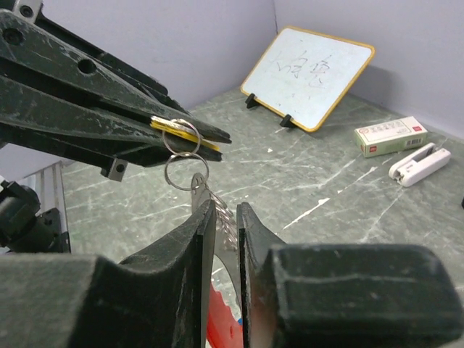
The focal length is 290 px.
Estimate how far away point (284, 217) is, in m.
0.478
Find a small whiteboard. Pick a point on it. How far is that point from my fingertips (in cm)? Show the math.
Where the fingertips would meet: at (231, 204), depth ≈ 14.9 cm
Small whiteboard: at (307, 70), depth ≈ 66.0 cm
Forward = object depth − fingertip depth = 66.0 − 14.9 = 51.1 cm
Right of the fingertips ≈ 16.5 cm
Down from the fingertips ≈ -25.2 cm
Distance = √(forward² + right² + down²) = √(51.1² + 16.5² + (-25.2)²) = 59.3 cm
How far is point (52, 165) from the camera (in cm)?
74.4
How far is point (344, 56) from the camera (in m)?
0.604
